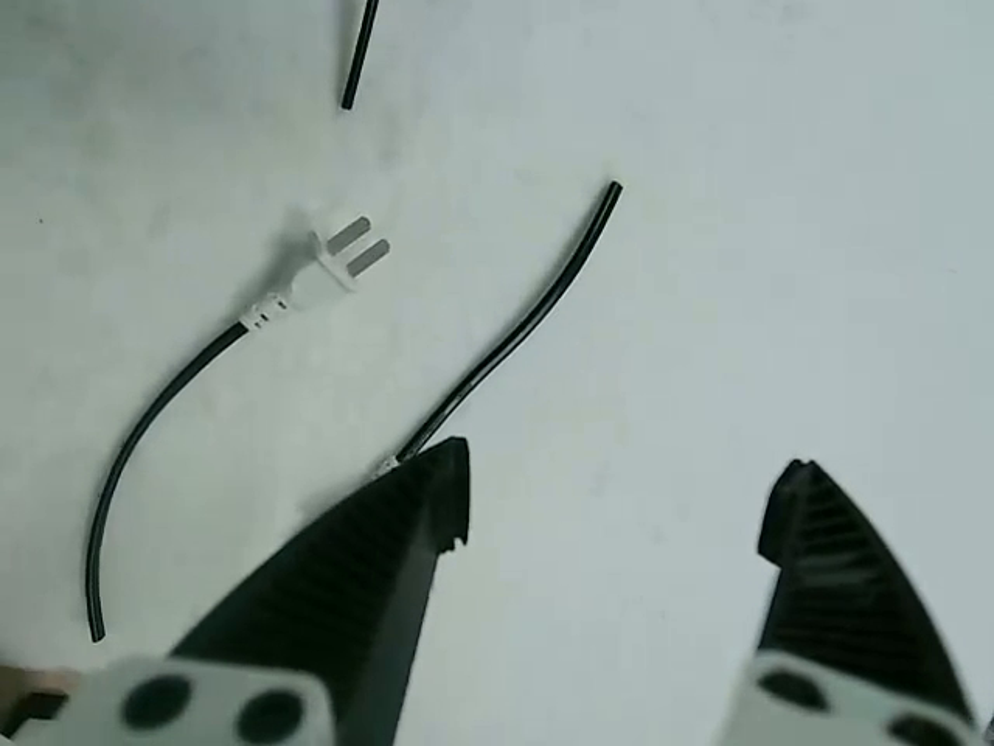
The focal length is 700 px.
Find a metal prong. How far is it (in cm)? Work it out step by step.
Location: (381, 247)
Endpoints: (348, 272), (387, 243)
Apparent span = sqrt((387 - 348)^2 + (272 - 243)^2) = 49 px
Real span ≈ 1.6 cm
Distance = focal length * real span / apparent span = 700 * 1.6 / 49 = 22.9 cm
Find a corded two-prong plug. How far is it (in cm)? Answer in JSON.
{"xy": [322, 280], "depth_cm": 23.1}
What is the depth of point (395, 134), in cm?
24.2
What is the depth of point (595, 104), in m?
0.257
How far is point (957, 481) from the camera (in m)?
0.336
